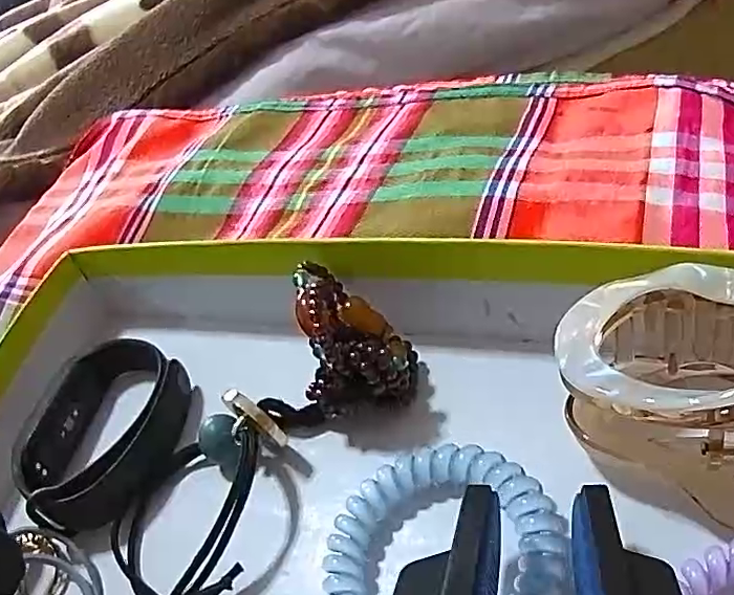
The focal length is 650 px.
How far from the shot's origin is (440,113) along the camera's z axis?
256mm

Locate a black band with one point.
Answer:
(101, 423)

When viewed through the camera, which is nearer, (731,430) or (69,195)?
(731,430)

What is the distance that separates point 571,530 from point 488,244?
0.071 metres

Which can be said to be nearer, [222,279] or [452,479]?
[452,479]

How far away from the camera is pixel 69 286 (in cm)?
22.3

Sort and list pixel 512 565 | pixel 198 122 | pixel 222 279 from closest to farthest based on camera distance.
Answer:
pixel 512 565 → pixel 222 279 → pixel 198 122

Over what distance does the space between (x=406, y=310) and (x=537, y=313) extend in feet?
0.118

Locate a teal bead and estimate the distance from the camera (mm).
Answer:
(219,440), 164 mm

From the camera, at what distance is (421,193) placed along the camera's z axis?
21.8cm

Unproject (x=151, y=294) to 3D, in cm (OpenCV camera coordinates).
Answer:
(-7.6, -0.2, 21.6)

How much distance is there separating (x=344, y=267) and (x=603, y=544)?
104 mm

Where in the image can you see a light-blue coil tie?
(379, 523)

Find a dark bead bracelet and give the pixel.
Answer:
[358,338]

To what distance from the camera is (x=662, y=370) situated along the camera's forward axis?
12.1cm

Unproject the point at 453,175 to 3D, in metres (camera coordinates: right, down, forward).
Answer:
(0.029, -0.042, 0.220)

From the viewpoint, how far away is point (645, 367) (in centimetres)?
12.2

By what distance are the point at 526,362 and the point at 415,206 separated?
0.246 ft

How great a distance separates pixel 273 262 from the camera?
184mm

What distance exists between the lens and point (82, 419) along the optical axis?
0.640 feet

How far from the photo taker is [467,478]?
140 mm
